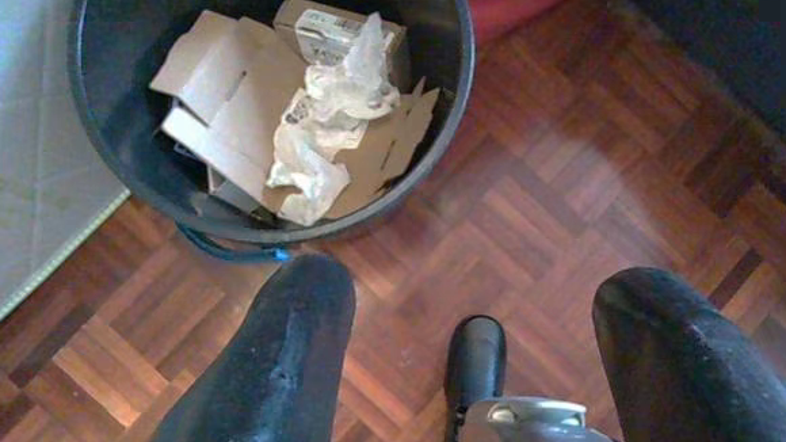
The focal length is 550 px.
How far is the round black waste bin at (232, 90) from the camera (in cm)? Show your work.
Real size ~ 30.1 cm
Edge pixels: (73, 90), (469, 90)
Size in pixels = 469 - 73 = 396 px
Distance from the camera = focal length * real size / size in pixels = 550 * 30.1 / 396 = 41.8 cm
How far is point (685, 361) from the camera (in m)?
0.071
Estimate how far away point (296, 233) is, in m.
0.412
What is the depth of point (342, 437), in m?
0.665
